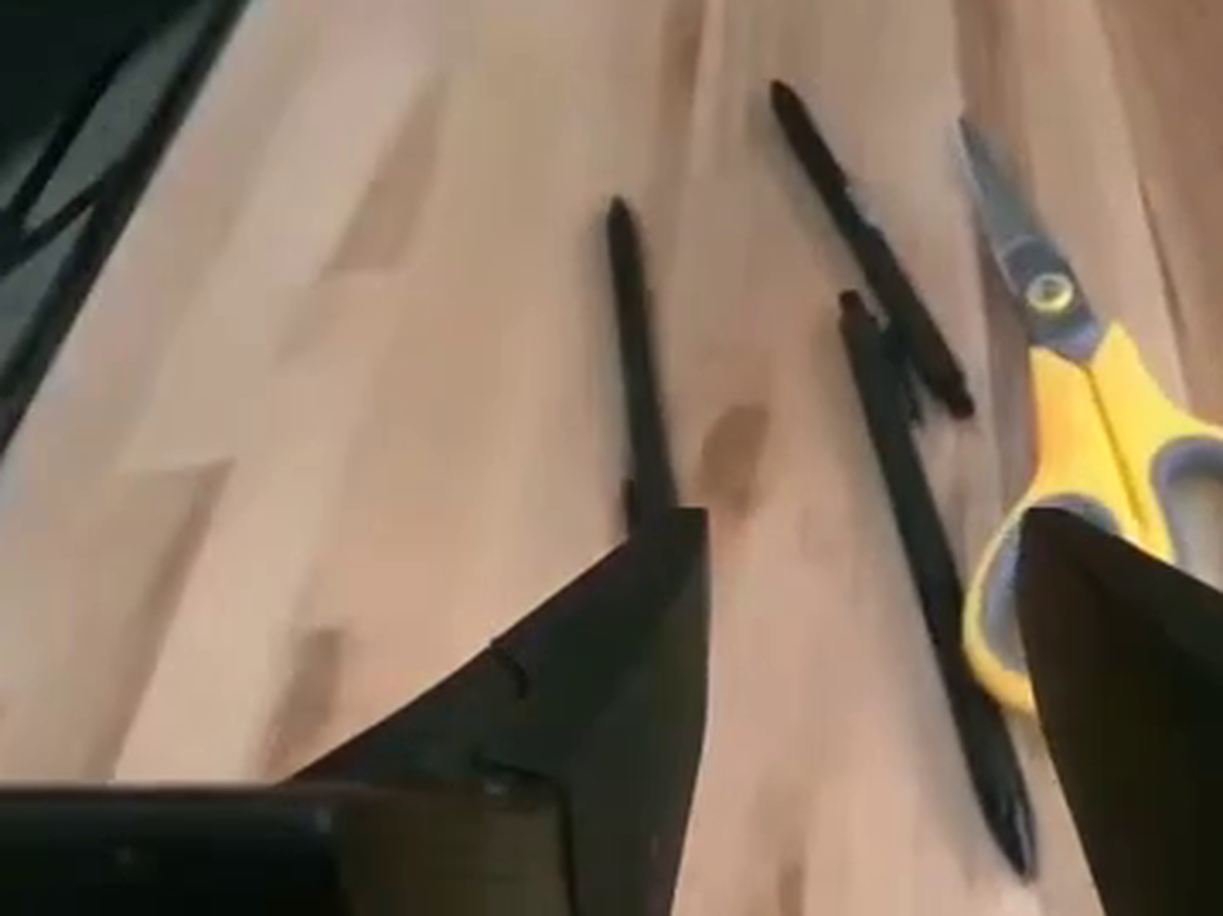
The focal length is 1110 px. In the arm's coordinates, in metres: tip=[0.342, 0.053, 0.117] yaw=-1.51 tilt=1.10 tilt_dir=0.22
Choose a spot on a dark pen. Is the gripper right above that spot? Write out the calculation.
Dark pen: pixel (986, 747)
Spot straight below the gripper: (1037, 892)
Gap right in the picture ≈ -0.006 m
Gap up in the picture ≈ 0.023 m
Picture right, in the arm's axes = (cos(yaw), sin(yaw)) = (cos(-1.51), sin(-1.51)) = (0.061, -0.998)
Picture up, in the arm's axes = (-sin(yaw), cos(yaw)) = (0.998, 0.061)
Move = gap right × picture right + gap up × picture up = -0.006 × (0.061, -0.998) + 0.023 × (0.998, 0.061) = (0.023, 0.007) m
Target = tip + move = (0.342, 0.053) + (0.023, 0.007) = (0.365, 0.060) m
Distance to move = √(0.023² + 0.007²) = 0.024 m
Lined up (within 0.02 m)? 0.024 ≥ 0.02, so no
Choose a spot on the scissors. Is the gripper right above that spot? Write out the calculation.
Scissors: pixel (1146, 471)
Spot straight below the gripper: (1037, 892)
Gap right in the picture ≈ 0.035 m
Gap up in the picture ≈ 0.075 m
Picture right, in the arm's axes = (cos(yaw), sin(yaw)) = (cos(-1.51), sin(-1.51)) = (0.061, -0.998)
Picture up, in the arm's axes = (-sin(yaw), cos(yaw)) = (0.998, 0.061)
Move = gap right × picture right + gap up × picture up = 0.035 × (0.061, -0.998) + 0.075 × (0.998, 0.061) = (0.077, -0.030) m
Target = tip + move = (0.342, 0.053) + (0.077, -0.030) = (0.419, 0.023) m
Distance to move = √(0.077² + (-0.030)²) = 0.083 m
Lined up (within 0.02 m)? 0.083 ≥ 0.02, so no
